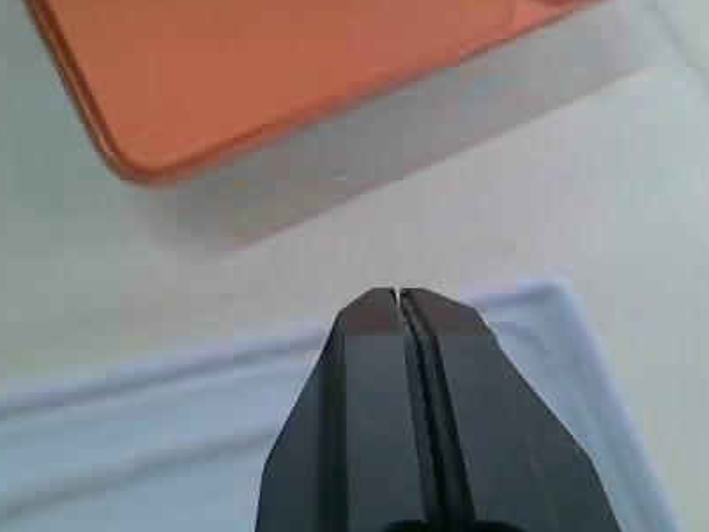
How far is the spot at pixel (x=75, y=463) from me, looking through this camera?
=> Looks like 5.5in.
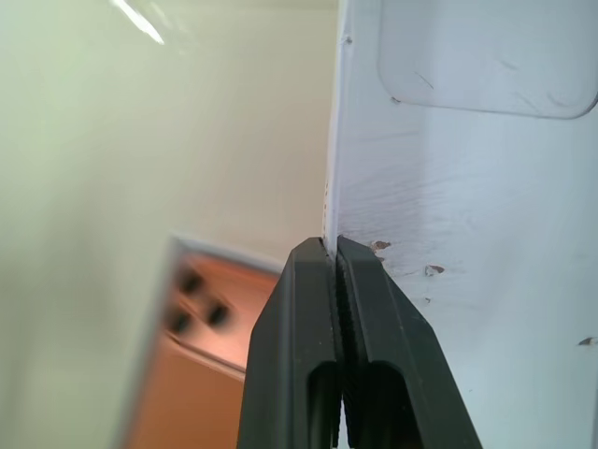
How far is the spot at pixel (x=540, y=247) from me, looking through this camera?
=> Looks like 4.4in.
